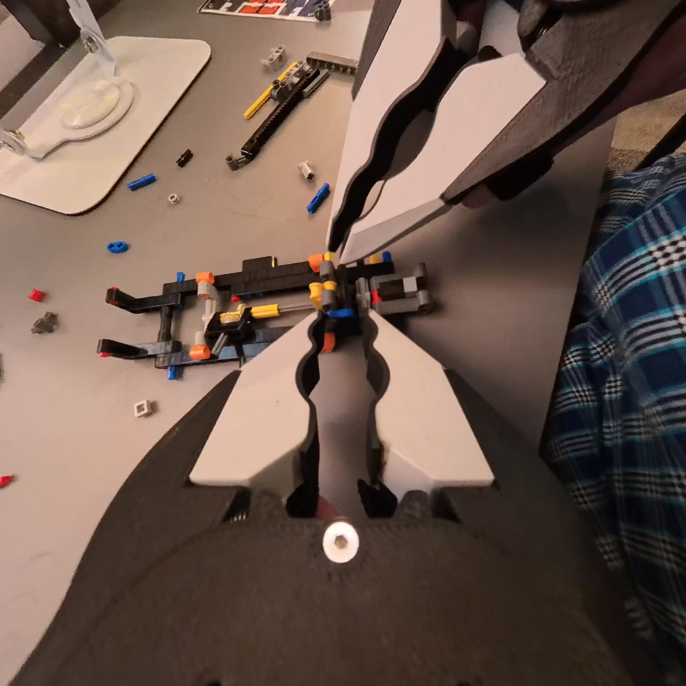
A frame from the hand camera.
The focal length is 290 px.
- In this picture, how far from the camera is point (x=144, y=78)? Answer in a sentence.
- Relative to the camera, point (x=144, y=78) sits at a depth of 28.9 centimeters.
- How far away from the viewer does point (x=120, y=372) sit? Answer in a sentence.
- The estimated depth of point (x=120, y=372) from the camera is 18.6 centimeters.
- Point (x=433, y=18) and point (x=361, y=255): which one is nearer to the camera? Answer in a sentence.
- Between point (x=433, y=18) and point (x=361, y=255), the one closer to the camera is point (x=433, y=18).
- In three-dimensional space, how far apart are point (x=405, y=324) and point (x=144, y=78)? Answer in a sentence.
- In the real scene, point (x=405, y=324) and point (x=144, y=78) are separated by 36.8 centimeters, point to point.
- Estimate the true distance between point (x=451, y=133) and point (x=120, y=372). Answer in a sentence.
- The real-world distance between point (x=451, y=133) and point (x=120, y=372) is approximately 22.2 centimeters.
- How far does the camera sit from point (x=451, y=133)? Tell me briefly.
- The image puts point (x=451, y=133) at a depth of 10.3 centimeters.
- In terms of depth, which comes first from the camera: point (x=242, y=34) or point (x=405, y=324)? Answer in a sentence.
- When point (x=242, y=34) and point (x=405, y=324) are compared by distance to the camera, the closer is point (x=405, y=324).
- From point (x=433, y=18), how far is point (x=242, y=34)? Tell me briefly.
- From point (x=433, y=18) to point (x=242, y=34) it is 31.1 centimeters.
